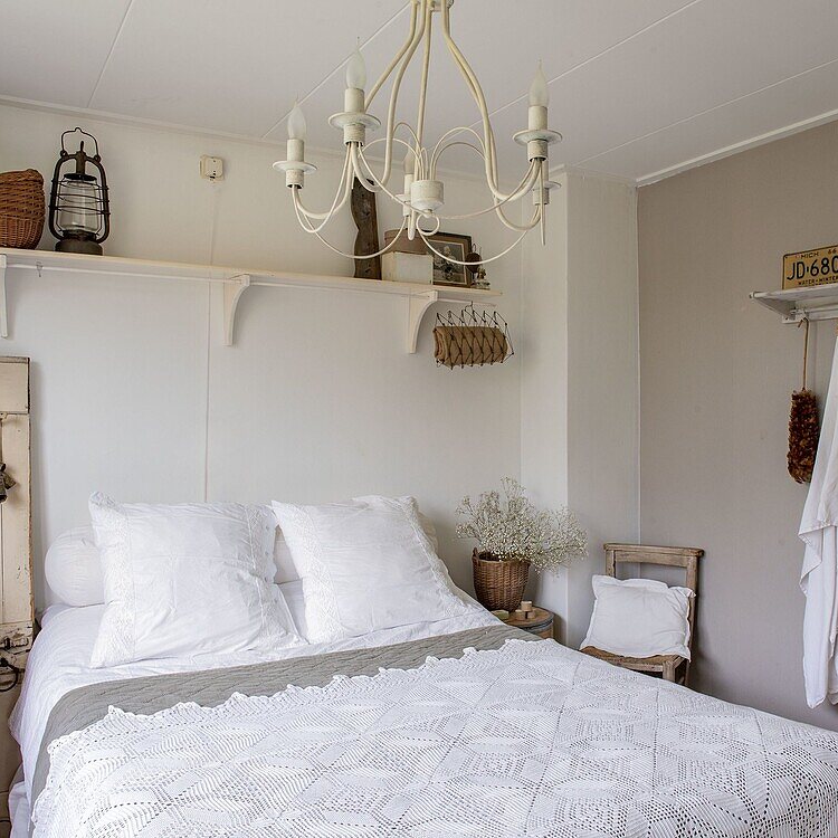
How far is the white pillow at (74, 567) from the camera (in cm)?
268.2
